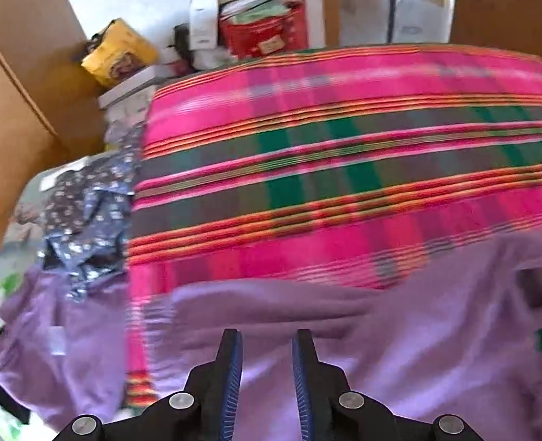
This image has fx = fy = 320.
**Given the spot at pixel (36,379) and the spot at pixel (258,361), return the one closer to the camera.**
spot at pixel (258,361)

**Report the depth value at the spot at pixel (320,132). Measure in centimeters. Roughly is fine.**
35

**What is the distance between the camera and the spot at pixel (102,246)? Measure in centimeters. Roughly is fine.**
31

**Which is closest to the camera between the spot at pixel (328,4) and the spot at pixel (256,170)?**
spot at pixel (256,170)

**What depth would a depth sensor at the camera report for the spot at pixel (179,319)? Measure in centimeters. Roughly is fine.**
23

